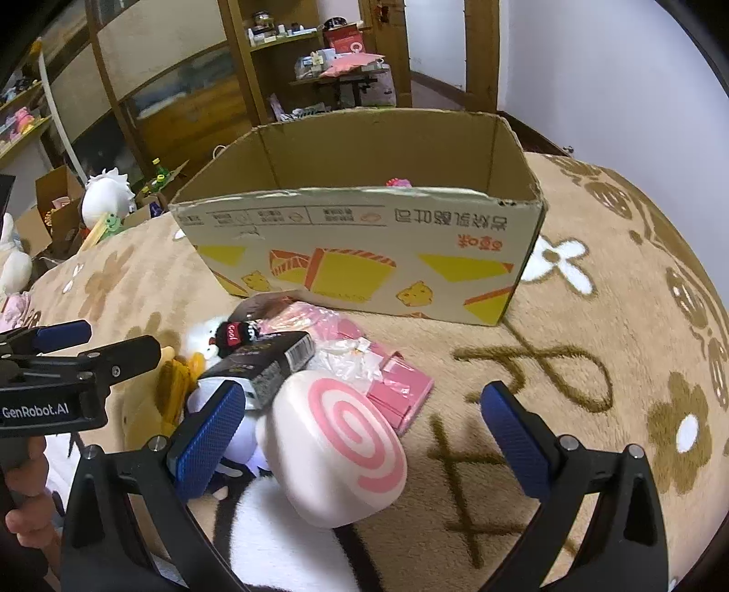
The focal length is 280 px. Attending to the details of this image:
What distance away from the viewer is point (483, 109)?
1.547 metres

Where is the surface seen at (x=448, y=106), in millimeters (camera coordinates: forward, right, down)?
(1580, 601, -1392)

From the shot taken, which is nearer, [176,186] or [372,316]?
[372,316]

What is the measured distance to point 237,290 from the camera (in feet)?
0.777

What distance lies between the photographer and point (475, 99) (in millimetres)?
1483

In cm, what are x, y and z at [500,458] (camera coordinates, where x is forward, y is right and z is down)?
(14.0, 8.5, 9.6)

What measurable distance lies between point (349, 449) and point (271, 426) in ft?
0.137

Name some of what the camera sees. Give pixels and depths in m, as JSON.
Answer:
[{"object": "open cardboard box", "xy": [365, 254], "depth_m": 0.162}, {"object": "pink swirl cushion", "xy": [337, 446], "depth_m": 0.108}]

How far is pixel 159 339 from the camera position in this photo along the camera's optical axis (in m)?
0.235

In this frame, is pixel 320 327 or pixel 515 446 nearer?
pixel 515 446

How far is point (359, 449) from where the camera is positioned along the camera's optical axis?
114 mm

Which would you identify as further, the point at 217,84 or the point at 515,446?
the point at 217,84

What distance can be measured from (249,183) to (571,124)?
5.399 ft

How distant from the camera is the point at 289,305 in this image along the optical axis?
21.1 centimetres

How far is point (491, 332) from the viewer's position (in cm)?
19.0

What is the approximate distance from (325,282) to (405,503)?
0.511ft

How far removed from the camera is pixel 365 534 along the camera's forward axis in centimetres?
12.7

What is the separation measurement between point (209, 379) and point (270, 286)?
103 mm
